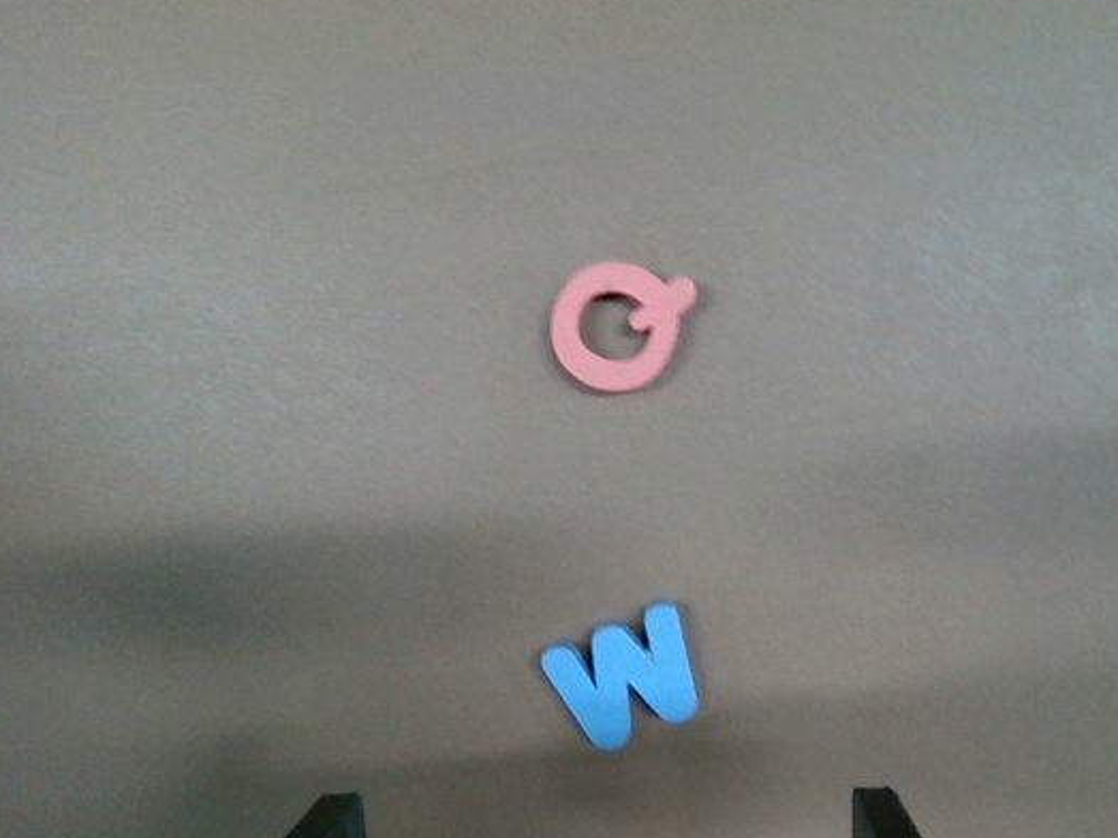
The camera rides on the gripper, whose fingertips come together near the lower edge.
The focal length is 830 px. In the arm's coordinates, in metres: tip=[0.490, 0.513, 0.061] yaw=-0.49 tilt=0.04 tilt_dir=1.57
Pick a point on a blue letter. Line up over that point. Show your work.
Blue letter: pixel (657, 674)
Going straight down, the gripper lands at: (626, 709)
Error right in the picture ≈ 0.007 m
Error up in the picture ≈ 0.010 m
Picture right, in the arm's axes = (cos(yaw), sin(yaw)) = (cos(-0.49), sin(-0.49)) = (0.882, -0.471)
Picture up, in the arm's axes = (-sin(yaw), cos(yaw)) = (0.471, 0.882)
Move = error right · picture right + error up · picture up = 0.007 · (0.882, -0.471) + 0.010 · (0.471, 0.882) = (0.011, 0.006) m
Target = tip + move = (0.490, 0.513) + (0.011, 0.006) = (0.501, 0.519) m
Length of the move = √(0.011² + 0.006²) = 0.013 m
Already lined up (within 0.02 m)? 0.013 < 0.02, so yes
